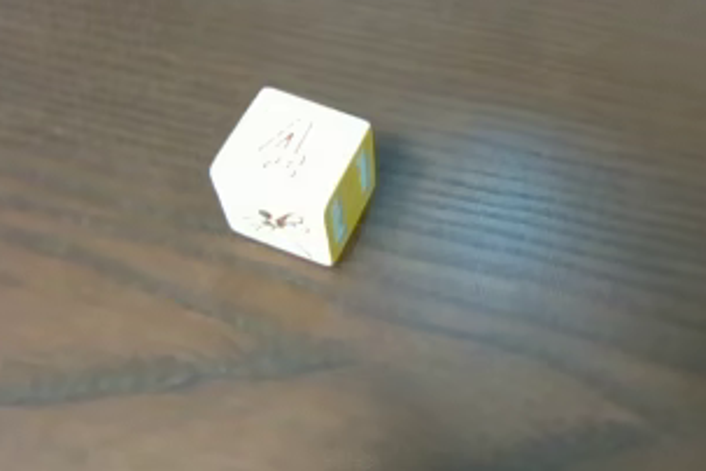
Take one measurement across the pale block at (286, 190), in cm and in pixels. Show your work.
Physical span ~ 3.9 cm
Endpoints: (266, 243), (319, 106)
Apparent span = sqrt((319 - 266)**2 + (243 - 106)**2) = 147 px
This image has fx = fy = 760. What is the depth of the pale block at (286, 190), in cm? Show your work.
Depth = focal length * physical span / apparent span = 760 * 3.9 / 147 = 20.2 cm
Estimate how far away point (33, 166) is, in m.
0.21
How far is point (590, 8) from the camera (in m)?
0.26
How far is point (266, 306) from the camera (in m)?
0.20
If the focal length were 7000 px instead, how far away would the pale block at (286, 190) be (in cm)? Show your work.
Depth = focal length * physical span / apparent span = 7000 * 3.9 / 147 = 185.7 cm
